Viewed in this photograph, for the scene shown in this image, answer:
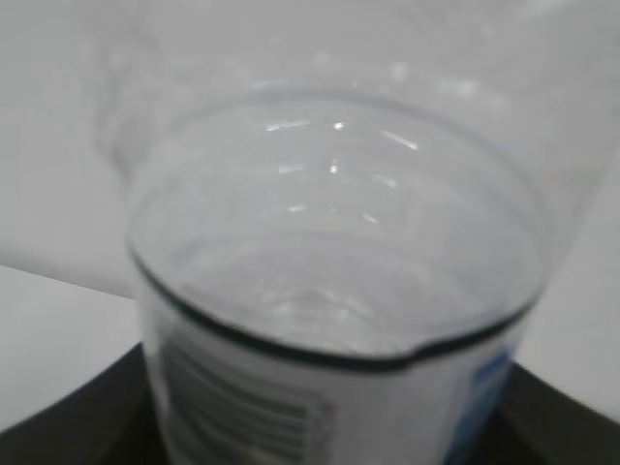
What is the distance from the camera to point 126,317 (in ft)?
1.42

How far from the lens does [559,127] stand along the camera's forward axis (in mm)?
327

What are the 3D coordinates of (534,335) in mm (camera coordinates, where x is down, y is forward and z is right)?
(99, 393, 182)

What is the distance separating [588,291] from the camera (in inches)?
14.34

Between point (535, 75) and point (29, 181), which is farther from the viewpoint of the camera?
point (29, 181)

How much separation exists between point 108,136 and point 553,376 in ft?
1.39

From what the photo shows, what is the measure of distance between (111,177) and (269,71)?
0.17m

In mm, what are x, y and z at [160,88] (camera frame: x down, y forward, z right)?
(-96, 363, -115)

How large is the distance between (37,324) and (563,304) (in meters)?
0.44

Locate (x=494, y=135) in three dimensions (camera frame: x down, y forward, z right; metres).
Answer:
(-0.057, 0.338, 0.129)

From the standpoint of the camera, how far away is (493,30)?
308 millimetres

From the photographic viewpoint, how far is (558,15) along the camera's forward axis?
292 millimetres

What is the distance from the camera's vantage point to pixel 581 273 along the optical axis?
0.36 m

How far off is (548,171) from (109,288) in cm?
40.9

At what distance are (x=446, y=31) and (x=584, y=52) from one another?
0.09 meters

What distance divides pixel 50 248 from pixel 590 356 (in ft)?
1.63

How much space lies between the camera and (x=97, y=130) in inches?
15.62

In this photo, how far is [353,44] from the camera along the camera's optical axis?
1.092 ft

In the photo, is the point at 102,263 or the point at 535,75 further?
the point at 102,263

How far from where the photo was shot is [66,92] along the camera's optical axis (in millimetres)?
387
